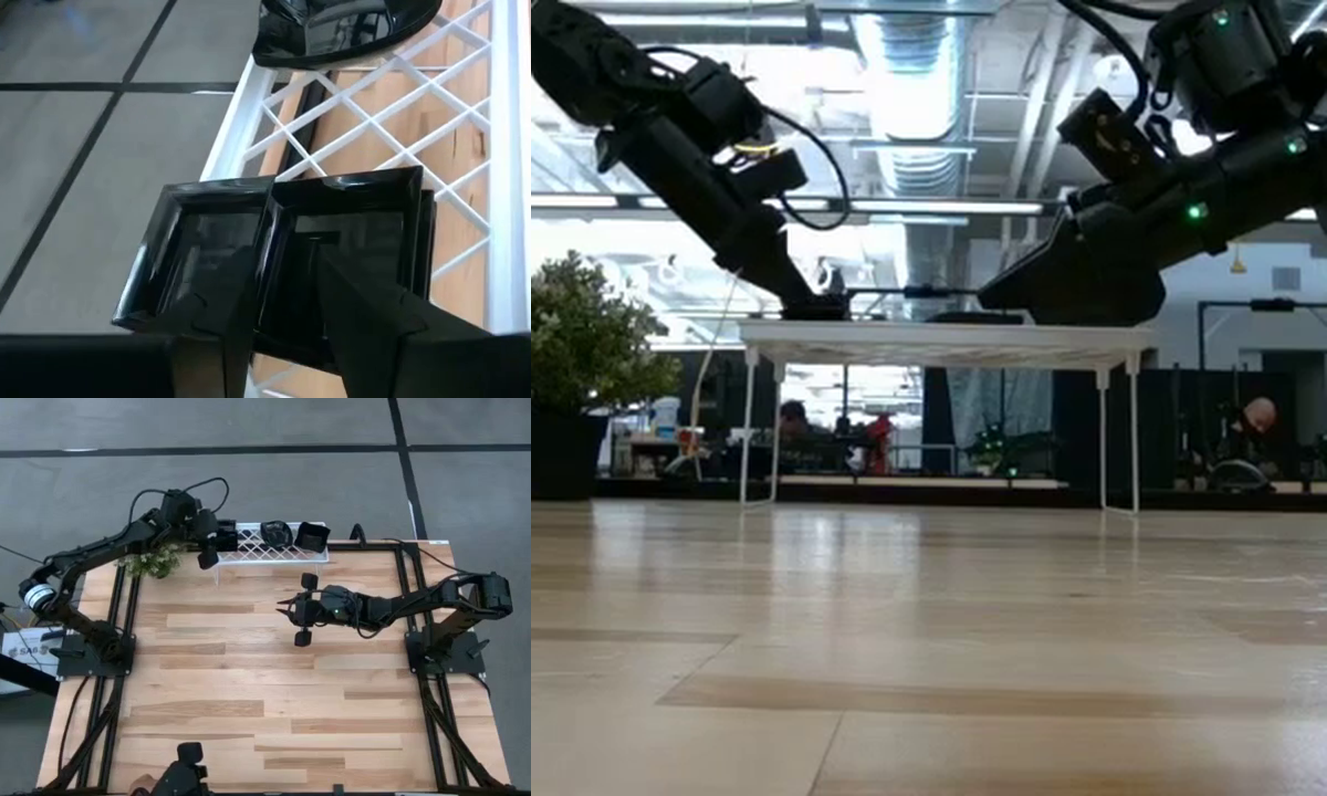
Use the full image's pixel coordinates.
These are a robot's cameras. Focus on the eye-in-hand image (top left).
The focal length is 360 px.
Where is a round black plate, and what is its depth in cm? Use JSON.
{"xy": [343, 26], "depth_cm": 17.7}
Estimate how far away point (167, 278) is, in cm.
12.8
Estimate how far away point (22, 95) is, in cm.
214.2
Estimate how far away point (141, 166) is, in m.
1.575
